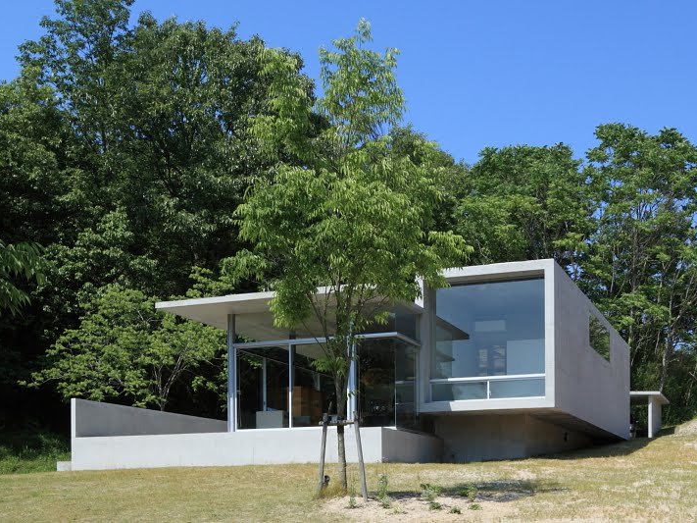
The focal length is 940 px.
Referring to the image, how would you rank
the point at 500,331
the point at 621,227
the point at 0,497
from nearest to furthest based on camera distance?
the point at 0,497, the point at 500,331, the point at 621,227

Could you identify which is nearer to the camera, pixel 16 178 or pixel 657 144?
pixel 16 178

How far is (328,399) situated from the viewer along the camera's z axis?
19943mm

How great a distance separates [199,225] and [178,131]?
433 centimetres

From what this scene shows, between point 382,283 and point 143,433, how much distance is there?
496 inches

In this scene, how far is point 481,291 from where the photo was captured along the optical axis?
20.1m

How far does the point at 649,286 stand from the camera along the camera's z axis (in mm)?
38535

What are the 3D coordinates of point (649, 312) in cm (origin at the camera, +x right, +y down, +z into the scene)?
(1188, 201, 3701)

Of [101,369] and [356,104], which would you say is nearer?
[356,104]

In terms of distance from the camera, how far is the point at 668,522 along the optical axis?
10644 mm

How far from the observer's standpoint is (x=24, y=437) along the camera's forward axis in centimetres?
2885

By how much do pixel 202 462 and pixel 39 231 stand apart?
48.2ft

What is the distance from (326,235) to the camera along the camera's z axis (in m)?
11.9

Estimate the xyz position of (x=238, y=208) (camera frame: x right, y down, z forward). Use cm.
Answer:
(-145, -70, 1241)

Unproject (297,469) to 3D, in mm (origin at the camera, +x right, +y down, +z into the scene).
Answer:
(-929, 3788, 17151)

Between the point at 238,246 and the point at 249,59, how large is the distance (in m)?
6.56

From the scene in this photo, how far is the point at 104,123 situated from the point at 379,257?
22.8 m

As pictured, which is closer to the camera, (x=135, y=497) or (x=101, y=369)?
(x=135, y=497)

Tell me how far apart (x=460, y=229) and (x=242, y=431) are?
19247 mm

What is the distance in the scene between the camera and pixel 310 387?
795 inches

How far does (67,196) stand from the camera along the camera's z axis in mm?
30529

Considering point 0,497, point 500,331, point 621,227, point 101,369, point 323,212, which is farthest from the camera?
point 621,227

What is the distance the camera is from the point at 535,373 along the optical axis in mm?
19384
